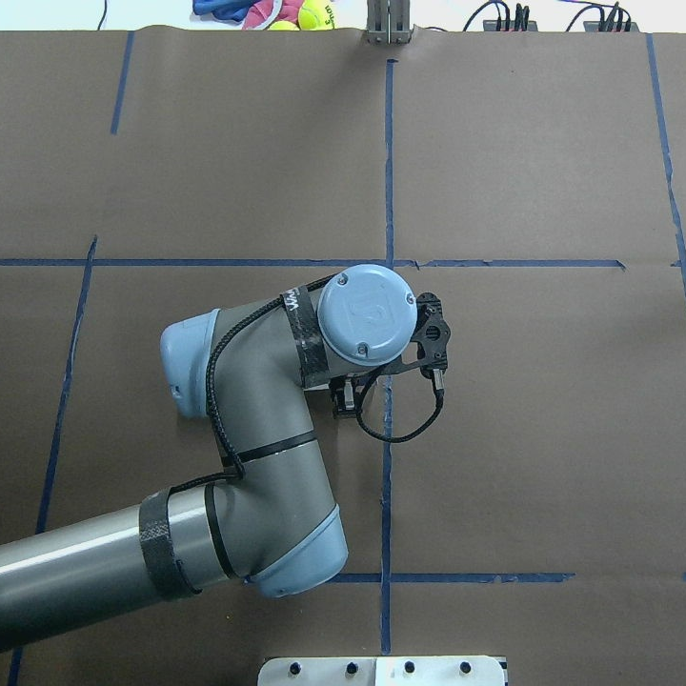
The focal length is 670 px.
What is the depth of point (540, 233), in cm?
91.6
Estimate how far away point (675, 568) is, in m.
0.763
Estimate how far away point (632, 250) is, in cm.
90.6
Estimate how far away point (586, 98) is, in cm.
99.3
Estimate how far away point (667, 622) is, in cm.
74.0
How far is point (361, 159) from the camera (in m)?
0.952
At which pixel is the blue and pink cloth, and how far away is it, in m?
(253, 12), 1.166 m
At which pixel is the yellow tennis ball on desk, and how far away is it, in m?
(312, 14), 1.116 m
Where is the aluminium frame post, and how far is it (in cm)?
(389, 21), 99.2 cm
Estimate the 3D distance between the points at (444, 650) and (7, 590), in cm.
44.8
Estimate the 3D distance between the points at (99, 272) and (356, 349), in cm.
54.8
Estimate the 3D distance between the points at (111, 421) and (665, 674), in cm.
70.1
